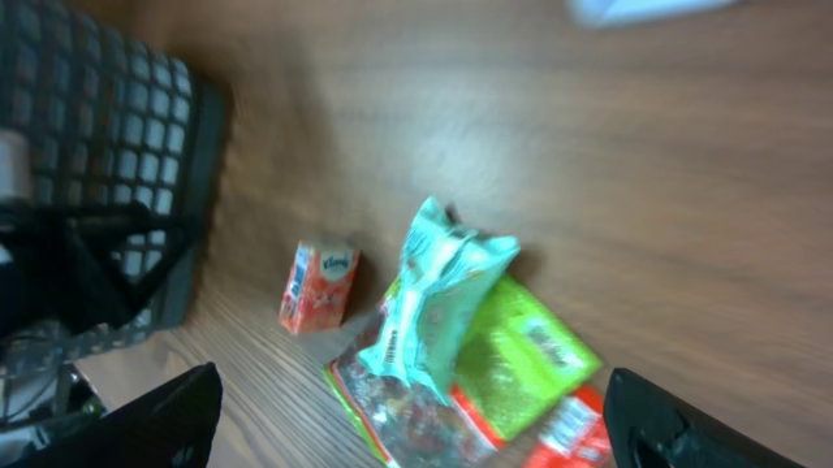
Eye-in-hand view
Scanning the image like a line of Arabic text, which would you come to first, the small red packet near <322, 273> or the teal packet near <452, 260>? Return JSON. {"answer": "the teal packet"}
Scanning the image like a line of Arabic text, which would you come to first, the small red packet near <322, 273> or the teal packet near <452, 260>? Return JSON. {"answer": "the teal packet"}
